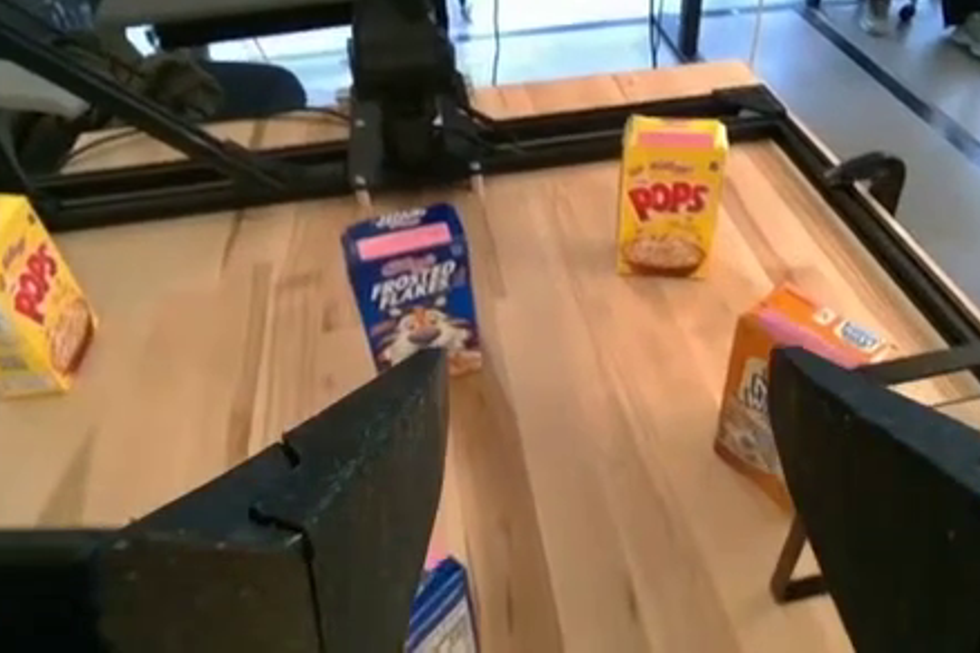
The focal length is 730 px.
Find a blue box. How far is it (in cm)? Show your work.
Location: (408, 251)
Edge pixels: (360, 307), (471, 285)
Apparent span = sqrt((471 - 360)**2 + (307 - 285)**2) = 113 px
Real span ~ 7.1 cm
Distance = focal length * real span / apparent span = 730 * 7.1 / 113 = 45.9 cm
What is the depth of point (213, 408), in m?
0.50
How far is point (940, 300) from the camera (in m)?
0.55
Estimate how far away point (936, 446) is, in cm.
7.2
